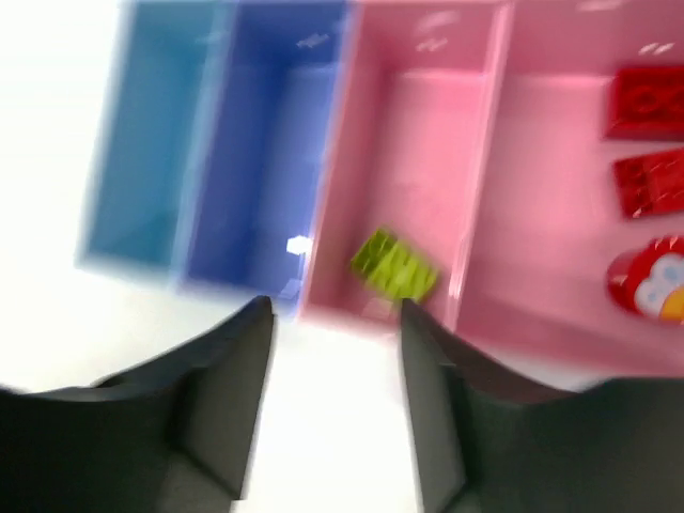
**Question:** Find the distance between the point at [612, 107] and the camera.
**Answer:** 22.4 cm.

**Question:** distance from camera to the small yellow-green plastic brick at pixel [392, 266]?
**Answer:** 24.9 cm.

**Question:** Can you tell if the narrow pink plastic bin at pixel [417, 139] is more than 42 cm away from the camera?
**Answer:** No.

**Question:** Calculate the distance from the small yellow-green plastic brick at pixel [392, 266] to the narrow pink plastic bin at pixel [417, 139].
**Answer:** 8.5 cm.

